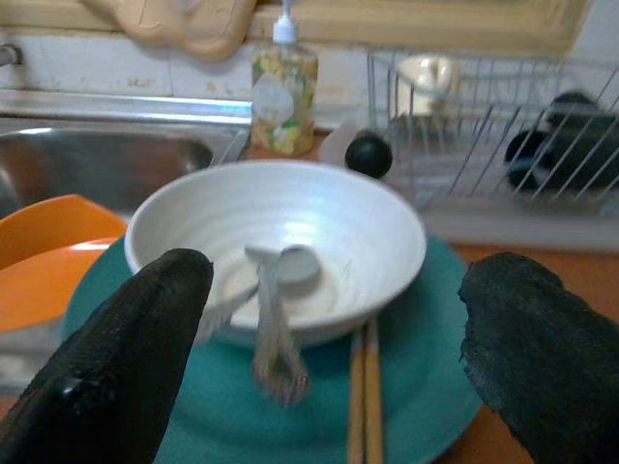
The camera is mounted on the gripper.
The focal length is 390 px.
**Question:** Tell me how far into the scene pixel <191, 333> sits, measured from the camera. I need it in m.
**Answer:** 0.089 metres

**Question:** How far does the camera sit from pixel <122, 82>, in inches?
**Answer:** 23.8 inches

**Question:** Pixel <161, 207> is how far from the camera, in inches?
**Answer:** 9.6 inches

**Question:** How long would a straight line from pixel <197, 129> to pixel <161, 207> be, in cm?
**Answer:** 34.5 centimetres

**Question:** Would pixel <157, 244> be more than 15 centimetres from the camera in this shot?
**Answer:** Yes

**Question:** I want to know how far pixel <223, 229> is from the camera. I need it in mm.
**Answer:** 281 millimetres

